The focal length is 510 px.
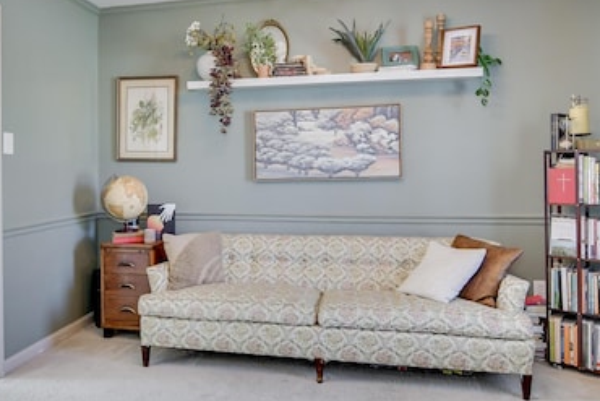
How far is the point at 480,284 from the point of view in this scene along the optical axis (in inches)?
124

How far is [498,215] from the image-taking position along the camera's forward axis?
383 cm

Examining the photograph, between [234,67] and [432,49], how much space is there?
144 cm

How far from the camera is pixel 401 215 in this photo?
3902 millimetres

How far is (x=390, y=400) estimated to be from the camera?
2.86 meters

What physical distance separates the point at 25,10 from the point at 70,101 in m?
0.77

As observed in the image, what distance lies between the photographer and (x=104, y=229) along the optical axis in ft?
13.7

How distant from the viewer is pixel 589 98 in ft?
12.2

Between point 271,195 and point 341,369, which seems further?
point 271,195

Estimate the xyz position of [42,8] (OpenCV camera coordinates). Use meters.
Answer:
(-1.81, -1.34, 3.33)

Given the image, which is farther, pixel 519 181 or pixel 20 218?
pixel 519 181

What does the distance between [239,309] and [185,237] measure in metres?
0.74

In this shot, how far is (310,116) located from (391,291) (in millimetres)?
1410

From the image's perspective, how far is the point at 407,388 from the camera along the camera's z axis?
9.89ft

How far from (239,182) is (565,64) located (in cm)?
246

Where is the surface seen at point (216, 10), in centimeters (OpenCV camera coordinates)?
(-68, -153, 397)

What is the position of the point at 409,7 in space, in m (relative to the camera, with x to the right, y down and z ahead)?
(0.79, -1.43, 3.81)

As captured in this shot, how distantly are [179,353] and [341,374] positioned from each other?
109 cm

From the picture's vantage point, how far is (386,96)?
3.86 metres

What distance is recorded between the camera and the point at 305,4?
12.8 ft
